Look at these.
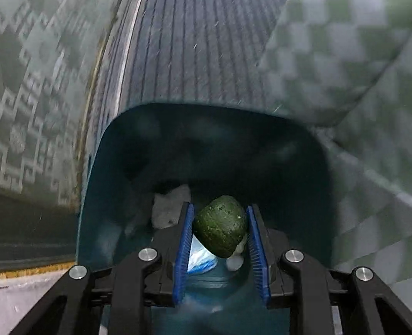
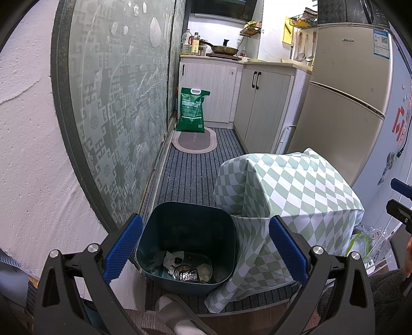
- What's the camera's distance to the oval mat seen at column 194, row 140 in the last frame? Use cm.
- approx. 133.5 cm
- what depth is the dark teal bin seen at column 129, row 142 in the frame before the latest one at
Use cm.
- approx. 24.3 cm
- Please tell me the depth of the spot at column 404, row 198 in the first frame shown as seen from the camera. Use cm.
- approx. 10.6 cm
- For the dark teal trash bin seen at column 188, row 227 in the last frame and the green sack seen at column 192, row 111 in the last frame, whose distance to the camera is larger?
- the green sack
